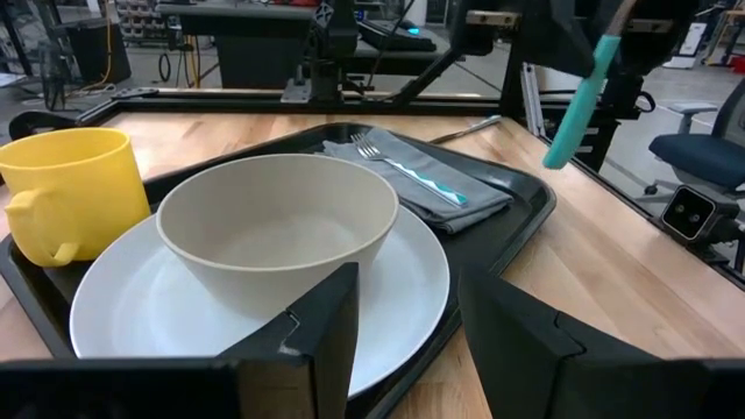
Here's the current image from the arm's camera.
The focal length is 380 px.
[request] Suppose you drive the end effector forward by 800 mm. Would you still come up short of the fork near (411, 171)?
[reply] No.
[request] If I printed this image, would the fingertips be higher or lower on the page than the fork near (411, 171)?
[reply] Lower.
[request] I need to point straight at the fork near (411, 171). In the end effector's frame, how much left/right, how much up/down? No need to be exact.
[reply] 33 mm right, then 57 mm down.
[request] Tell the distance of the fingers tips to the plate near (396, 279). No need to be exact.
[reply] About 195 mm.
